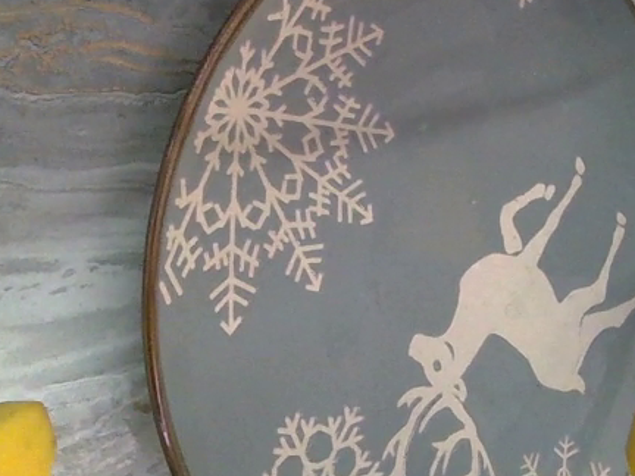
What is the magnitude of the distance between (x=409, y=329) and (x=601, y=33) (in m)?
0.12

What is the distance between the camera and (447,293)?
0.18m

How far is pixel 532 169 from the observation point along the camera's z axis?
0.19 m

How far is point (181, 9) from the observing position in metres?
0.13

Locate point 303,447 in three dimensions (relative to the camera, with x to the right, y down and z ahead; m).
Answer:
(-0.003, 0.053, 0.149)

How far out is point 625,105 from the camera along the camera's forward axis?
210mm

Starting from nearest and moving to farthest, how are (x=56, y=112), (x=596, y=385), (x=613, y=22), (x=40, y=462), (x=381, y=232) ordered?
(x=40, y=462)
(x=56, y=112)
(x=381, y=232)
(x=613, y=22)
(x=596, y=385)

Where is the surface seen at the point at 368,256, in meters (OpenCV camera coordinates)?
(0.014, 0.005, 0.158)

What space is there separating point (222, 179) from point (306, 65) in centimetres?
3.6

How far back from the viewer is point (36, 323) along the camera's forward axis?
0.406 ft

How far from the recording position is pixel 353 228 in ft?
0.51

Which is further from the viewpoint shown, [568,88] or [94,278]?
[568,88]

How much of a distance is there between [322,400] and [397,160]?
0.223 feet

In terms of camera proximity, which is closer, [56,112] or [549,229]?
[56,112]

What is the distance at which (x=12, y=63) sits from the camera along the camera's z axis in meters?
0.12

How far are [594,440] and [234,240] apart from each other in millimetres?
165

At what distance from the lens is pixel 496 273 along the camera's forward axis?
0.19 meters

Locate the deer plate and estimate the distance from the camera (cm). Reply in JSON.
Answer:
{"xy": [428, 232], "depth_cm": 17.0}
